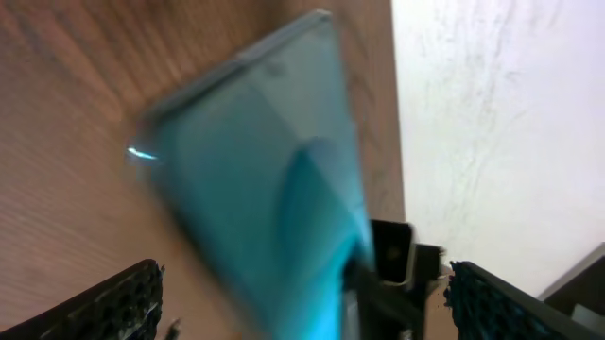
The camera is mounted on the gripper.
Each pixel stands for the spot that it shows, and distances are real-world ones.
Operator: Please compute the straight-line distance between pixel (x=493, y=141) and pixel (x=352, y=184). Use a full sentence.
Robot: The segment joining pixel (x=493, y=141) and pixel (x=352, y=184) has a length of 47.9 centimeters.
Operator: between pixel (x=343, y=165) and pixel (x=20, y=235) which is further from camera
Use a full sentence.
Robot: Of pixel (x=343, y=165) and pixel (x=20, y=235), the camera is farther from pixel (x=20, y=235).
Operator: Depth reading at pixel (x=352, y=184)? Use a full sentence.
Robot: The camera's distance to pixel (x=352, y=184) comes out to 10.1 centimeters.
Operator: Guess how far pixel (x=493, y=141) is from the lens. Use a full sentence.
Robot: Pixel (x=493, y=141) has a depth from the camera of 48.3 centimeters.
